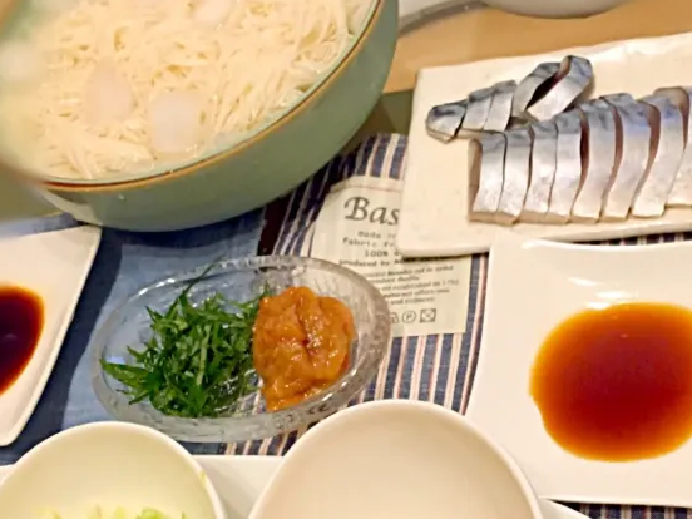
<question>What's the distance to the round glass bowl @ (245, 290) from the camera position? Tell me briefly.</question>
<answer>Close to 49.1cm.</answer>
<question>For this image, is the camera closer to the white rectangular plate @ (657, 70) or not, when compared with the spot at pixel (159, 509)? Reply YES or NO.</question>
<answer>NO</answer>
<question>What's the camera's distance to the white square dish @ (618, 280)? Tell me briefly.</question>
<answer>About 45.2cm from the camera.</answer>
<question>Where along the depth axis is the spot at pixel (10, 6), counting from the camera? Tell me briefly.</question>
<answer>Maybe 51.7cm.</answer>
<question>If I'm looking through this camera, how far away is the spot at pixel (647, 161)? Answer in a sentence.</question>
<answer>That's 46.4cm.</answer>
<question>What's the distance to the spot at pixel (395, 508) from the camera position? Tell me briefly.</question>
<answer>Roughly 39.6cm from the viewpoint.</answer>
